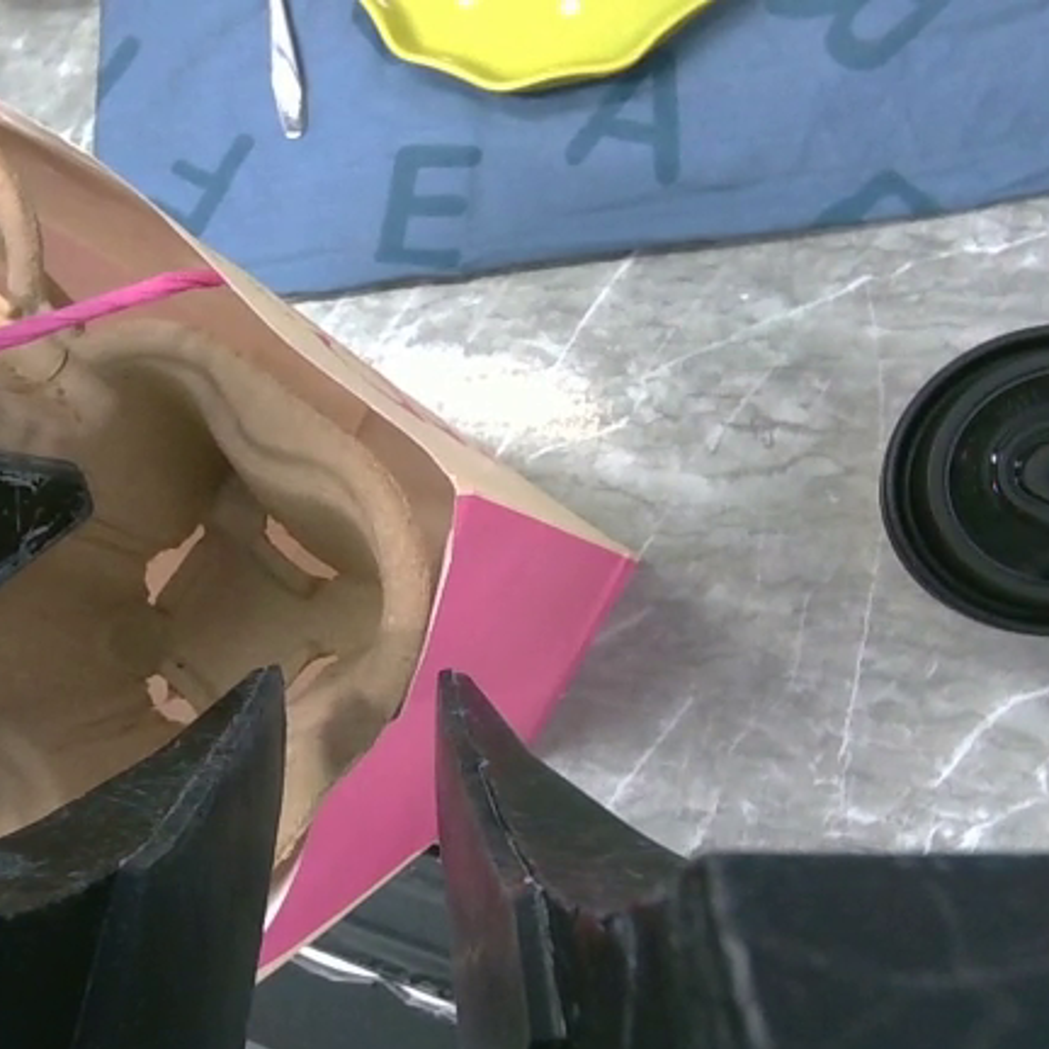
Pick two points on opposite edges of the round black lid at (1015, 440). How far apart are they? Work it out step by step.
Real size ~ 8.6 cm
Edges: (1015, 333), (1015, 630)
Size in pixels = 630 - 333 = 297 px
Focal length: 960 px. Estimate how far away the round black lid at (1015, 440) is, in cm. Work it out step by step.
Distance from the camera = focal length * real size / size in pixels = 960 * 8.6 / 297 = 27.8 cm
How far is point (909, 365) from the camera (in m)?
0.366
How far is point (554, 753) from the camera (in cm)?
41.2
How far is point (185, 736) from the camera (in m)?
0.113
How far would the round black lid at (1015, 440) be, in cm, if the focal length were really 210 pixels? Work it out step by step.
Distance from the camera = focal length * real size / size in pixels = 210 * 8.6 / 297 = 6.1 cm
